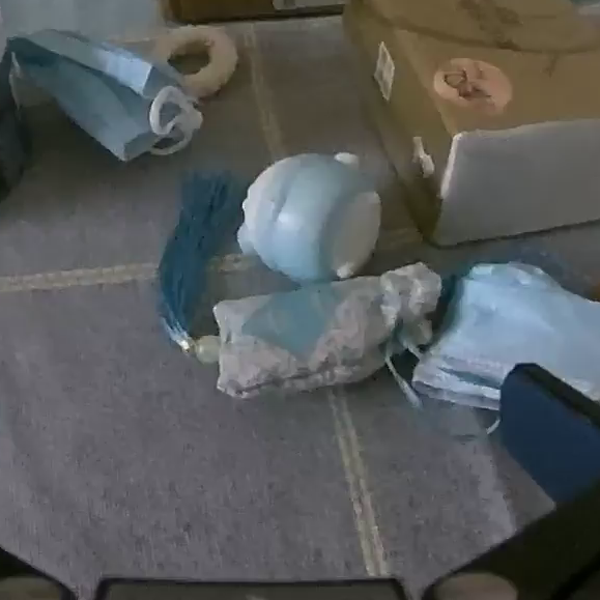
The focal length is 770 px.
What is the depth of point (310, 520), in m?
0.220
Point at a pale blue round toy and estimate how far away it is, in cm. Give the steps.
Pixel: (310, 216)
Endpoints: (243, 218), (380, 218)
Size in the image = 380 - 243 = 137 px
Physical size: about 4.8 cm
Depth = focal length * physical size / size in the image = 770 * 4.8 / 137 = 27.0 cm
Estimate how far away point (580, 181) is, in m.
0.284
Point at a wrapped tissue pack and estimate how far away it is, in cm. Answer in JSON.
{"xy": [327, 332], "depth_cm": 23.7}
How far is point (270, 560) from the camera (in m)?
0.211
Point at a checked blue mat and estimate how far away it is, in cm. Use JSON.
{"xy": [72, 319], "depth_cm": 27.3}
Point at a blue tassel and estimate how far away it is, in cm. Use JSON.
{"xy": [192, 241], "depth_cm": 29.5}
